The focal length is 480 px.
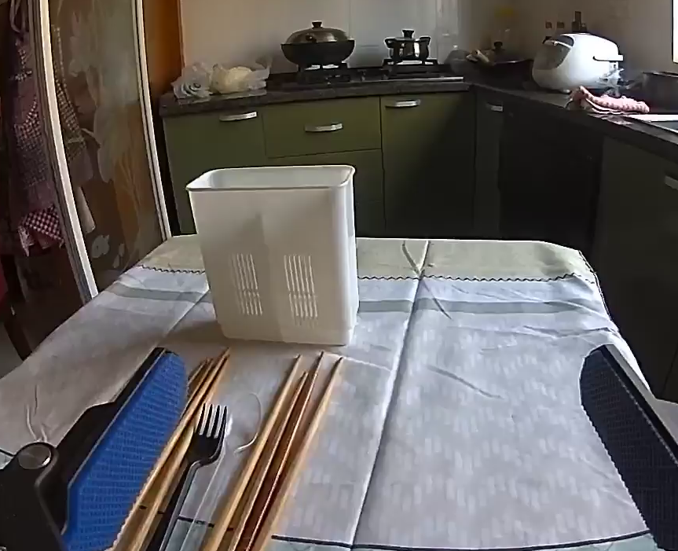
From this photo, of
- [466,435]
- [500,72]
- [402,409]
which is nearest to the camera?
[466,435]

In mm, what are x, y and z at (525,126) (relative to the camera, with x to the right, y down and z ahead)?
(613, -483, 1461)

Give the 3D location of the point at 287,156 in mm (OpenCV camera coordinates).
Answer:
(-213, -478, 1909)

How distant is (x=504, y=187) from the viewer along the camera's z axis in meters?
1.72

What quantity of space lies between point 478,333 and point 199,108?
1.65m

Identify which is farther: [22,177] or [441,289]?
[22,177]

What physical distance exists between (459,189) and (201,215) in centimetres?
179.3

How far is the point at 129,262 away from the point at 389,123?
44.72 inches

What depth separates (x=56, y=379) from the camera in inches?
16.73

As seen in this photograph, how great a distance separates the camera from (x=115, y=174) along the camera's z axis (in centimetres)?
134.0

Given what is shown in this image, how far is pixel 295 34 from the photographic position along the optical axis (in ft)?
6.31

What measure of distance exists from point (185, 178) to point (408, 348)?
1.68 metres

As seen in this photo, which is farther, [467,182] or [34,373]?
[467,182]

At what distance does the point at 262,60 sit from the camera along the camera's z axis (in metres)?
2.21

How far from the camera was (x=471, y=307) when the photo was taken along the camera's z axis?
1.632 ft

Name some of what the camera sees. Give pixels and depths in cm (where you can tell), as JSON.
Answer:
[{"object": "clear plastic spoon", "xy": [208, 500]}, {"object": "patterned tablecloth", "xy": [482, 410], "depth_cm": 36.3}, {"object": "white slotted utensil holder", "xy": [276, 248], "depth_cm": 41.9}]

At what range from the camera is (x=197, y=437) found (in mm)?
356

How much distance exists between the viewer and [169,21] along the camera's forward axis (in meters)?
1.90
